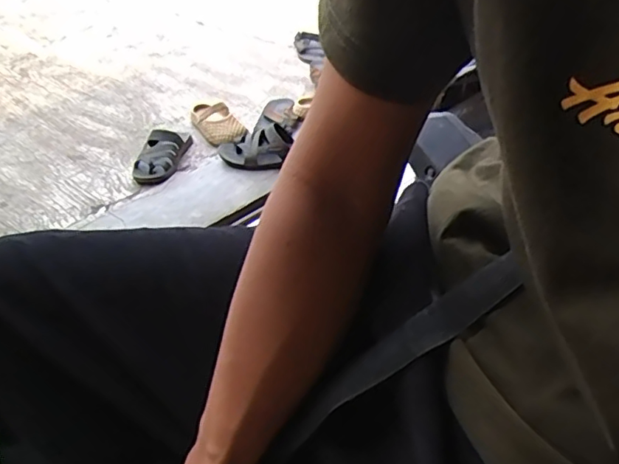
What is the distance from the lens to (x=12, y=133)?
1.49m

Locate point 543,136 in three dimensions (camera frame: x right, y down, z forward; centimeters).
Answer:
(8.3, -3.4, 19.7)

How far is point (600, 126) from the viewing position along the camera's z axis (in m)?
0.19

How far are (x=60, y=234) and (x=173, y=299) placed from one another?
0.423 feet

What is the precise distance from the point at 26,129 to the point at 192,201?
1.988 ft

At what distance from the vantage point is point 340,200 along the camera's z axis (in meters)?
0.31

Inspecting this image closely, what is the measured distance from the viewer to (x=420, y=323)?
0.31 m

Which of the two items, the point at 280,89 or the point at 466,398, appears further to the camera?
the point at 280,89

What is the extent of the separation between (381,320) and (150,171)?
1.11 metres

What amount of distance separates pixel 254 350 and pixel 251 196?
3.276 ft

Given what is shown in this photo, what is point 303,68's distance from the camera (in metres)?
1.90

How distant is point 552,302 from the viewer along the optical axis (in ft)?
0.69

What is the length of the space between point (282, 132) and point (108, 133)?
499 millimetres

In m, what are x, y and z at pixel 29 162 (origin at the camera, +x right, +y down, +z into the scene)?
(-0.718, -0.178, 1.378)

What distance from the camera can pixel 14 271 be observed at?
0.42 meters

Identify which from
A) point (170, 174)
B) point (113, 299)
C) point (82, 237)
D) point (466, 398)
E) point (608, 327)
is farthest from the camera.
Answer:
point (170, 174)

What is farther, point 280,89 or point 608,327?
point 280,89

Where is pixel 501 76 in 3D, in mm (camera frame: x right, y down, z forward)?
(68, -55, 198)

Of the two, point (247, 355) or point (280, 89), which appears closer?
point (247, 355)

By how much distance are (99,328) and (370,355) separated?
0.20 metres

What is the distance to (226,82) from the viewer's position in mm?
1833

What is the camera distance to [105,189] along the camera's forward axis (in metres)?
1.31

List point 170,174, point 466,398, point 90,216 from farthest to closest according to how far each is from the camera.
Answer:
point 170,174 > point 90,216 > point 466,398
